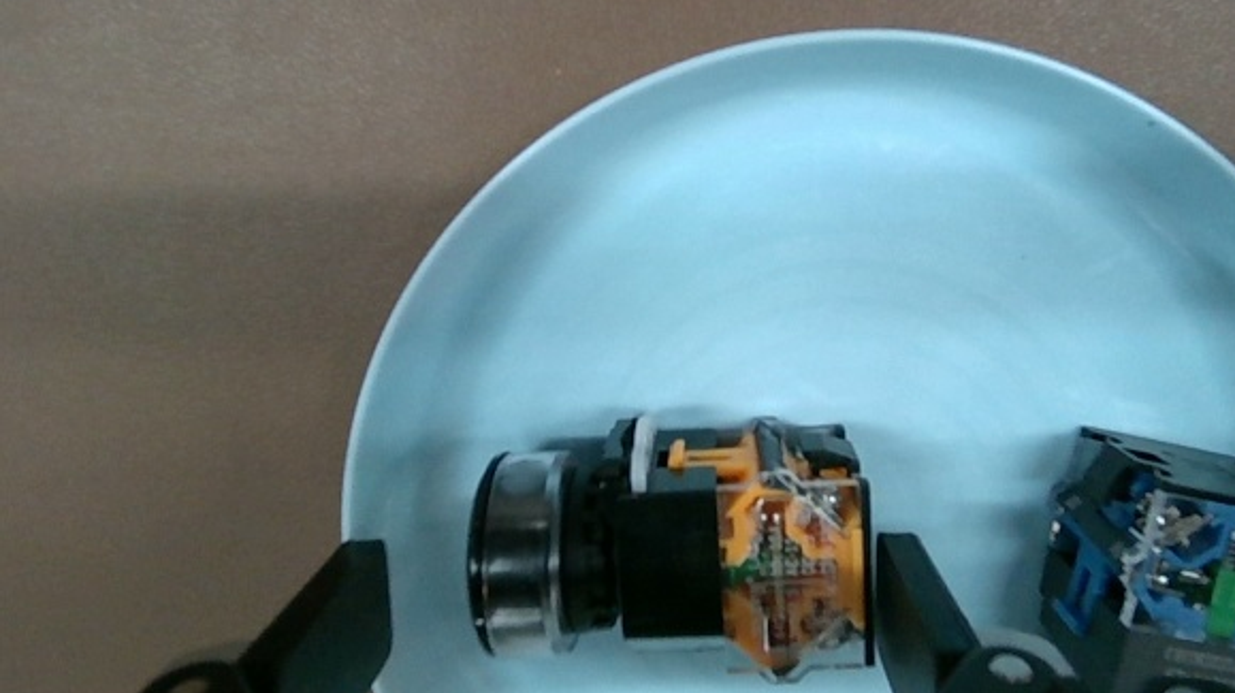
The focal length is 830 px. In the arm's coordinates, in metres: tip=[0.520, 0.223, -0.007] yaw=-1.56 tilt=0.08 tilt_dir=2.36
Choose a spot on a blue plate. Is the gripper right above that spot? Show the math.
Blue plate: pixel (896, 233)
Spot straight below the gripper: (637, 554)
Gap right in the image ≈ 0.051 m
Gap up in the image ≈ 0.063 m
Image right, in the arm's axes = (cos(yaw), sin(yaw)) = (cos(-1.56), sin(-1.56)) = (0.011, -1.000)
Image up, in the arm's axes = (-sin(yaw), cos(yaw)) = (1.000, 0.011)
Move = gap right · image right + gap up · image up = 0.051 · (0.011, -1.000) + 0.063 · (1.000, 0.011) = (0.064, -0.050) m
New position = tip + move = (0.520, 0.223) + (0.064, -0.050) = (0.584, 0.173) m
Length of the move = √(0.064² + (-0.050)²) = 0.081 m
Lined up (within 0.02 m)? 0.081 ≥ 0.02, so no
